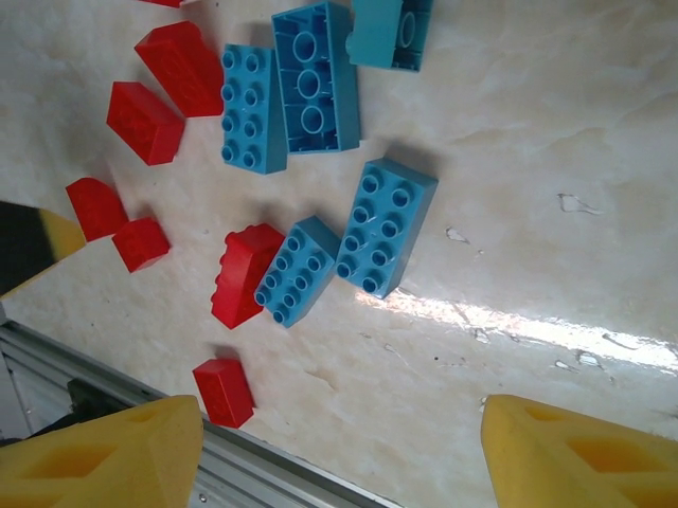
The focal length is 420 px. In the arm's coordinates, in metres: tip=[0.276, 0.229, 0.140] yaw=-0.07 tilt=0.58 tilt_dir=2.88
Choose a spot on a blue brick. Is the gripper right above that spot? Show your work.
Blue brick: pixel (319, 82)
Going straight down, the gripper lands at: (489, 254)
Offset right in the image ≈ -0.079 m
Offset up in the image ≈ 0.077 m
Image right, in the arm's axes = (cos(yaw), sin(yaw)) = (cos(-0.07), sin(-0.07)) = (0.998, -0.070)
Image up, in the arm's axes = (-sin(yaw), cos(yaw)) = (0.070, 0.998)
Move = offset right * image right + offset up * image up = -0.079 * (0.998, -0.070) + 0.077 * (0.070, 0.998) = (-0.073, 0.082) m
New position = tip + move = (0.276, 0.229) + (-0.073, 0.082) = (0.203, 0.311) m
Distance to move = sqrt((-0.073)^2 + 0.082^2) = 0.110 m
Lined up (within 0.02 m)? 0.110 >= 0.02, so no
